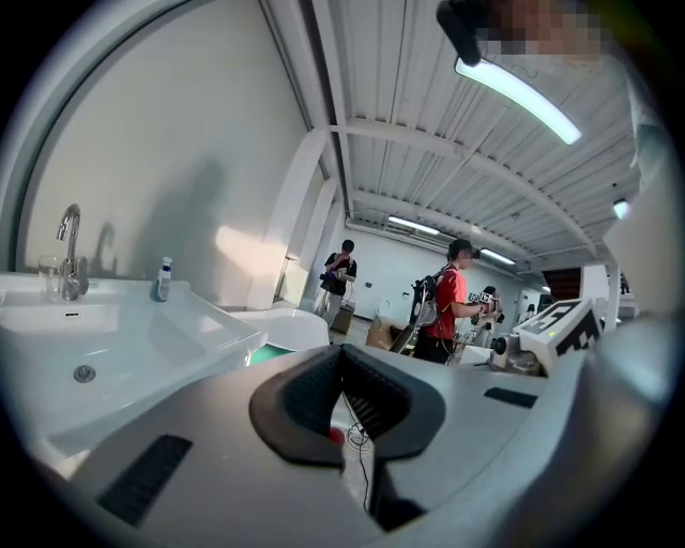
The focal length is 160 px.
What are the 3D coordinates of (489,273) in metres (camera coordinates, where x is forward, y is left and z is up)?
(3.339, -3.947, -0.111)

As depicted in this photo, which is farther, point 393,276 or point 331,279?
point 393,276

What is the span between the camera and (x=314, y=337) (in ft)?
3.657

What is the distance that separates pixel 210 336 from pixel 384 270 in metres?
3.706

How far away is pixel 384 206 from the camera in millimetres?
2948

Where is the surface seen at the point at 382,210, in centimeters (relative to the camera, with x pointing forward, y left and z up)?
(325.6, -92.2, 125.4)

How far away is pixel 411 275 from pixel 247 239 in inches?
139.37

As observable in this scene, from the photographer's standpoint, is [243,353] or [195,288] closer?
[243,353]

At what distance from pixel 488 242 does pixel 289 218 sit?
3.904m

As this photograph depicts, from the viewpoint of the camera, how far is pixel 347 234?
3.854 meters

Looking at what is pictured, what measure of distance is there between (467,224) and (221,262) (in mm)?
3835

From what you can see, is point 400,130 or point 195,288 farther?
point 400,130

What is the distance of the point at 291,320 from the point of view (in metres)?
1.389

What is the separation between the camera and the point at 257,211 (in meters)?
1.161

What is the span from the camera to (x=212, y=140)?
57.1 cm

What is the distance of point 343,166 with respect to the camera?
2.278 meters

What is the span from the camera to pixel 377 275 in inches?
149.30
